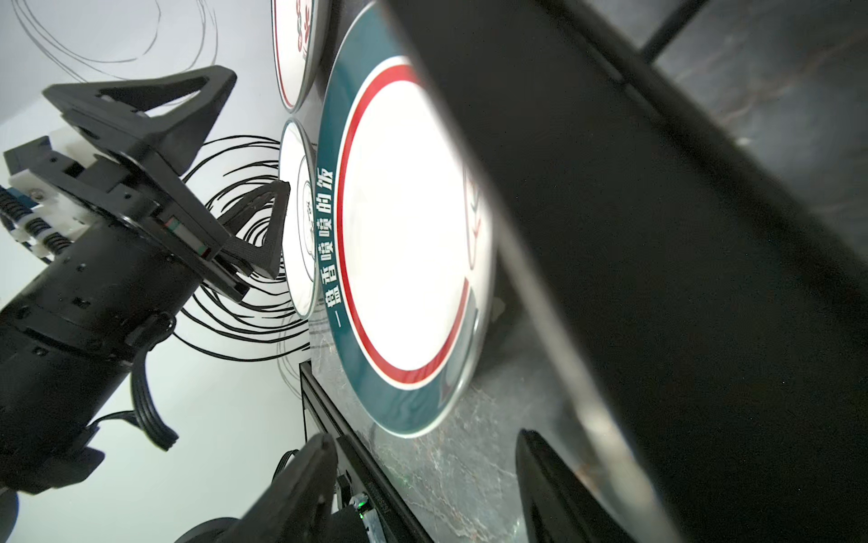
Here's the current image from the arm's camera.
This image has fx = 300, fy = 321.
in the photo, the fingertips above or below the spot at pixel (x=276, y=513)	above
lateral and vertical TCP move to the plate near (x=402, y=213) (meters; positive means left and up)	[+0.013, +0.041]
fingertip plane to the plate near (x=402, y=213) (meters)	0.094
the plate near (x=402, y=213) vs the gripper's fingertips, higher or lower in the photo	higher
